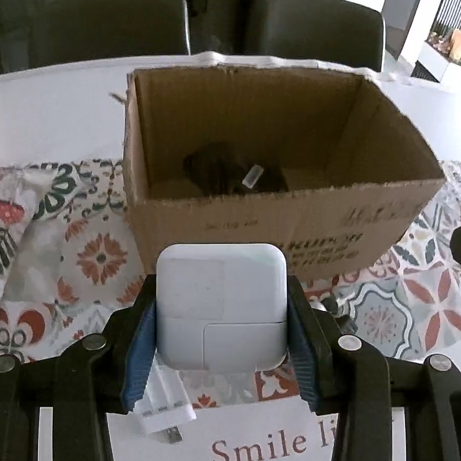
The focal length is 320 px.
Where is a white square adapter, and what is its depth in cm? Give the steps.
Position in the image: (220, 296)
Opposite edges: (156, 308), (286, 307)
Apparent size = sqrt((286 - 156)^2 + (308 - 307)^2) = 130 px
Actual size: about 4.1 cm
Distance from the camera = focal length * actual size / apparent size = 320 * 4.1 / 130 = 10.1 cm
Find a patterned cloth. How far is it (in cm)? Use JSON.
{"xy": [77, 266], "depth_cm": 29.4}
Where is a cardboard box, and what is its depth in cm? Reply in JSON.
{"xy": [360, 171], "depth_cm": 32.0}
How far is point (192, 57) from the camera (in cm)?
56.8
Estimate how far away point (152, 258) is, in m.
0.205
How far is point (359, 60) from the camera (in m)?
0.747
